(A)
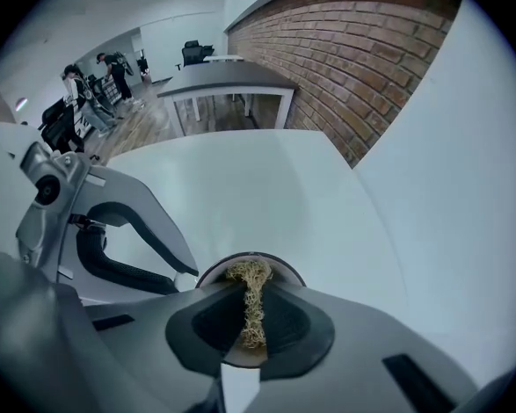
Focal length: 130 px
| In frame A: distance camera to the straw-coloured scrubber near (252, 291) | 0.094 metres. |
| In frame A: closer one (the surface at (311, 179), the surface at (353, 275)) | The surface at (353, 275). |
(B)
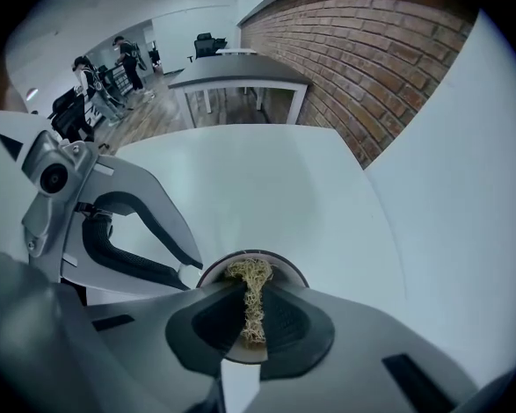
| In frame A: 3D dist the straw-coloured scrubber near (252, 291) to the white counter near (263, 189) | 0.164 metres. |
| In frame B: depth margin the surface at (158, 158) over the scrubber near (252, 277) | 0.130 metres. |
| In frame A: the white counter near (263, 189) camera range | 0.226 metres. |
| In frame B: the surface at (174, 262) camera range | 0.156 metres. |
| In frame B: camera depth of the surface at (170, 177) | 0.211 metres. |
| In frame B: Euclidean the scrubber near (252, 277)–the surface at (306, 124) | 0.964 metres. |
